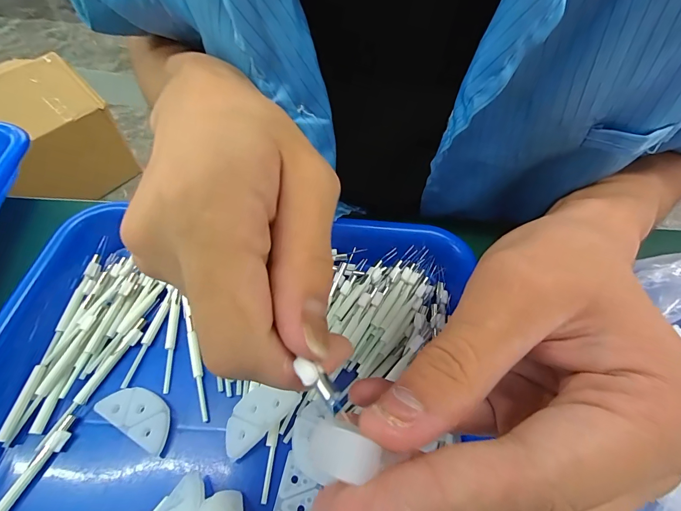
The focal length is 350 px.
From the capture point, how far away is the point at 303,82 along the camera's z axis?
0.526ft

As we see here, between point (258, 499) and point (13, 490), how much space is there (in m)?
0.104

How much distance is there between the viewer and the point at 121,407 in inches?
6.57

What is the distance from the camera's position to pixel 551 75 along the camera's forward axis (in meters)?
0.160

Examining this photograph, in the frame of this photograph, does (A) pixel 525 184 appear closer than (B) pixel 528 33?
No

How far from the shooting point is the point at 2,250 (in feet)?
0.724

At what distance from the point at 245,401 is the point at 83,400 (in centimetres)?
8.2

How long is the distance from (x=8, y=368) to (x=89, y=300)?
0.147ft

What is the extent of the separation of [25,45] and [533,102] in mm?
2202

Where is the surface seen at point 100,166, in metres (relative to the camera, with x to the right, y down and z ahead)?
(-0.704, -0.260, 1.018)

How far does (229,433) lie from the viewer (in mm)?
161

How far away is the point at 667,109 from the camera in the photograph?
0.507 ft

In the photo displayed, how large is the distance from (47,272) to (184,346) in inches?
3.35

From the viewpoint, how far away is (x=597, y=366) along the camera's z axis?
3.64 inches

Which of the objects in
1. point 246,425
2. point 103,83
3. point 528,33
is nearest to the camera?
point 528,33

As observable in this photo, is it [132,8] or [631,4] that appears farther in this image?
[132,8]

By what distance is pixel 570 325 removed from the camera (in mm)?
100

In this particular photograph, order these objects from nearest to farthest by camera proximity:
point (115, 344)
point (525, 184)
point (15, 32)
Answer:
point (115, 344) < point (525, 184) < point (15, 32)

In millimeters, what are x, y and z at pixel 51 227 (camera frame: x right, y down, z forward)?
(-205, -20, 246)

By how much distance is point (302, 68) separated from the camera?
0.156 meters

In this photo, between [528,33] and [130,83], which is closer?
[528,33]

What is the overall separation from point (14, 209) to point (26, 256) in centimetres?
3.4

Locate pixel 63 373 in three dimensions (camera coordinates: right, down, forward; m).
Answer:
(-0.140, 0.060, 0.175)
